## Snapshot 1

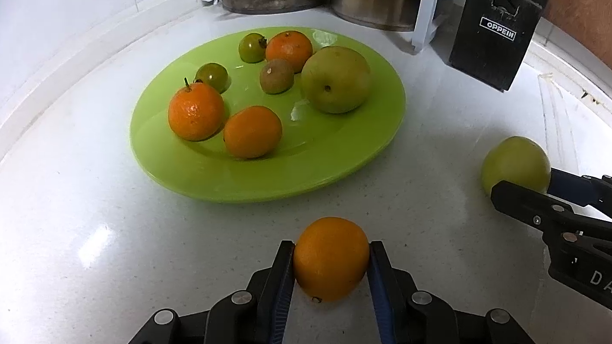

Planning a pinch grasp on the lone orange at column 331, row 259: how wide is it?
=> 31 mm.
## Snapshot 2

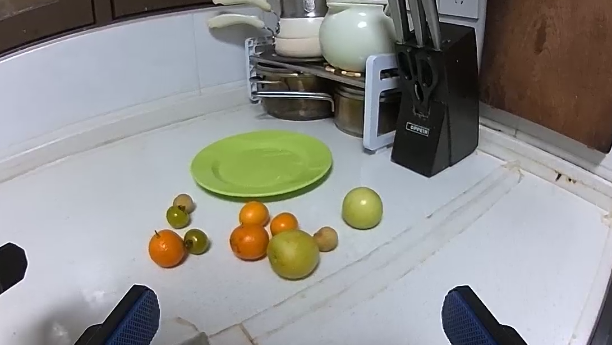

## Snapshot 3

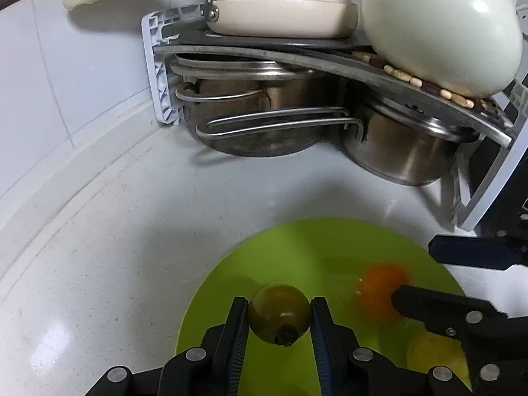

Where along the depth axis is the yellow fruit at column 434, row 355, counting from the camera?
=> 125 mm.
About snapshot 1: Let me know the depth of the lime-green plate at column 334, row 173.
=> 143 mm.
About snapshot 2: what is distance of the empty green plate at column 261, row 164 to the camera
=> 555 mm.
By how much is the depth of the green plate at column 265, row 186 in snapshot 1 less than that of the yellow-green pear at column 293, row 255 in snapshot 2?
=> 185 mm.
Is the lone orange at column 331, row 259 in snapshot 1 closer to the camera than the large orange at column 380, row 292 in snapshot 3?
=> Yep.
